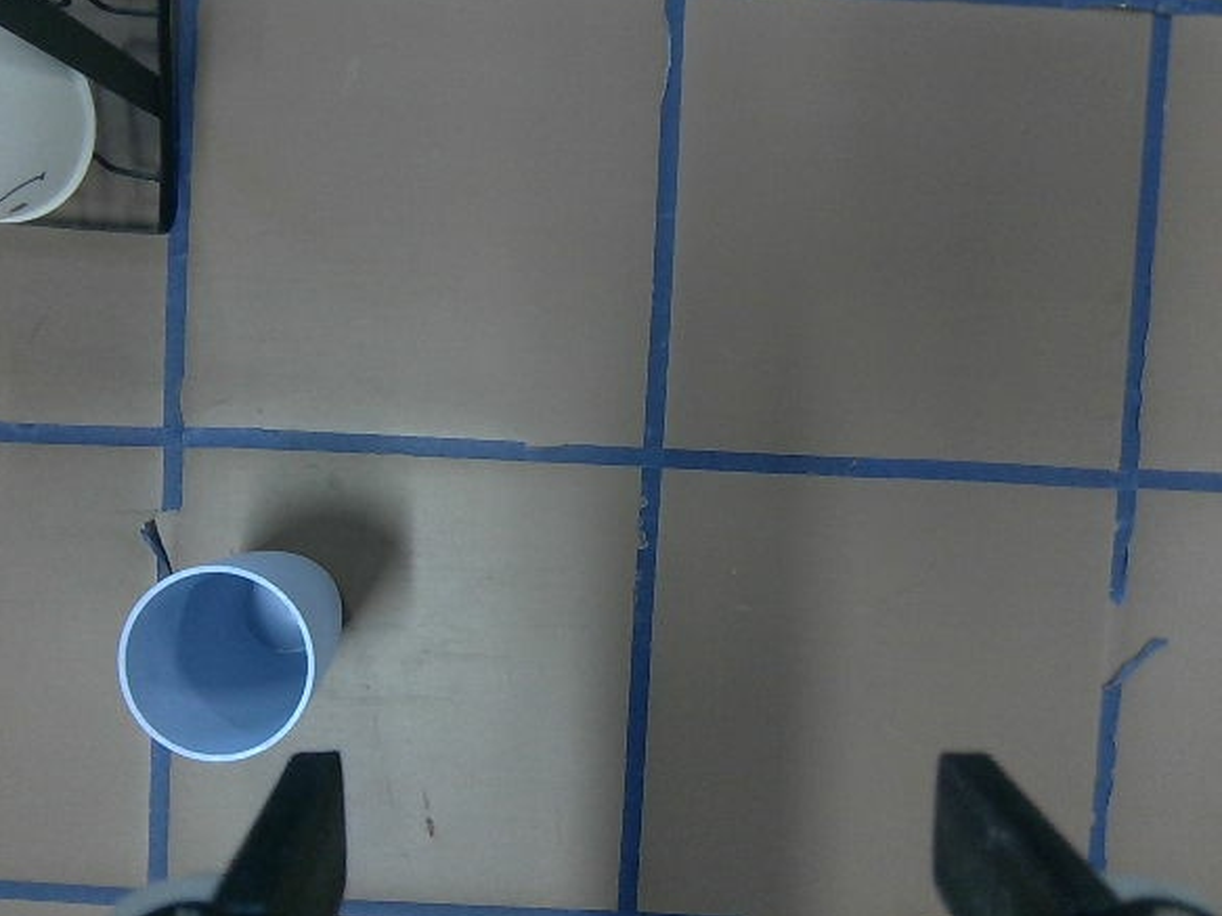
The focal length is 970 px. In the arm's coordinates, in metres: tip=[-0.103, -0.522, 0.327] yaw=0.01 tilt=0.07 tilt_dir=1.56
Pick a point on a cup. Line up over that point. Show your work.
Cup: at (227, 644)
Going straight down, the gripper lands at: (581, 520)
Gap right in the image ≈ -0.172 m
Gap up in the image ≈ -0.056 m
Image right, in the arm's axes = (cos(yaw), sin(yaw)) = (cos(0.01), sin(0.01)) = (1.000, 0.010)
Image up, in the arm's axes = (-sin(yaw), cos(yaw)) = (-0.010, 1.000)
Move = gap right × image right + gap up × image up = -0.172 × (1.000, 0.010) + (-0.056) × (-0.010, 1.000) = (-0.171, -0.058) m
Target = tip + move = (-0.103, -0.522) + (-0.171, -0.058) = (-0.274, -0.580) m
Distance to move = √((-0.171)² + (-0.058)²) = 0.181 m
Lined up before moving (within 0.02 m)? 0.181 ≥ 0.02, so no
